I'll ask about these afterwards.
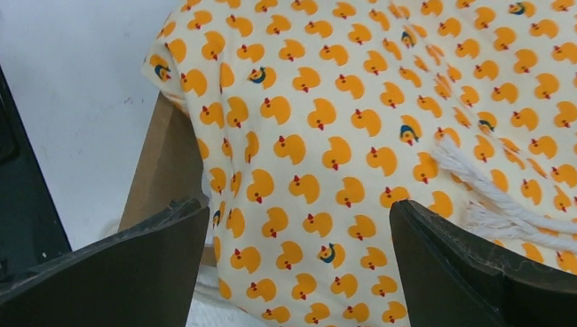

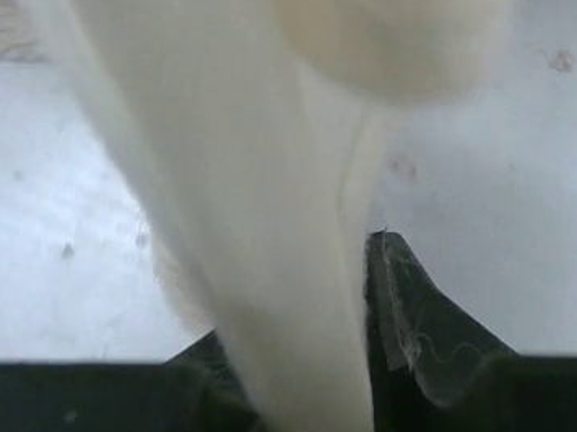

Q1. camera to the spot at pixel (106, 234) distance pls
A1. 17.1cm

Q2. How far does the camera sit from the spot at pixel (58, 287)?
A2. 17.4cm

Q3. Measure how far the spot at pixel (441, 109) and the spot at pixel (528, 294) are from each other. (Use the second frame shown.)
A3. 4.8cm

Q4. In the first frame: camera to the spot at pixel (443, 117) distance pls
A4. 24.0cm

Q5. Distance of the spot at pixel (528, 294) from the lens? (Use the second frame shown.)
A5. 16.3cm

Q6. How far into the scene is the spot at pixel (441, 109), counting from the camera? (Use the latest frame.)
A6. 15.8cm

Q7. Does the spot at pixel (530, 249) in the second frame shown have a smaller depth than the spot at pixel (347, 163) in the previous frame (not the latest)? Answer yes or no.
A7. Yes

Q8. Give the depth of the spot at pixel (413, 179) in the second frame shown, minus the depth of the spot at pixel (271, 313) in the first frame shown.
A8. -7.4cm

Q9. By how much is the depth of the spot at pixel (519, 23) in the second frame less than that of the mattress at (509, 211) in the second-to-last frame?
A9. 5.9cm

